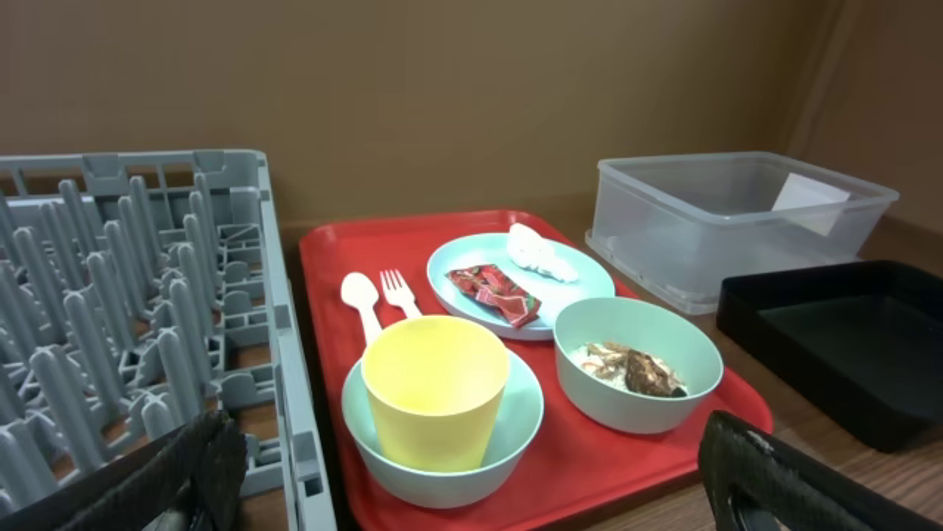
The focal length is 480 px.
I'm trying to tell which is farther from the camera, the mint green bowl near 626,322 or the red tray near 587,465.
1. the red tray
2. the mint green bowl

2

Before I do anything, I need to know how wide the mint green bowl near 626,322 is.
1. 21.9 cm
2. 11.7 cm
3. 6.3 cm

2

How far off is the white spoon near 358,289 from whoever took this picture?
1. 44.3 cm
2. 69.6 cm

1

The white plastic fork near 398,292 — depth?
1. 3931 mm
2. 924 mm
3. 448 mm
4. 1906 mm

3

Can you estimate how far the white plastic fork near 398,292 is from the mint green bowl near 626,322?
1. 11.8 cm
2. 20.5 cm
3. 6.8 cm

2

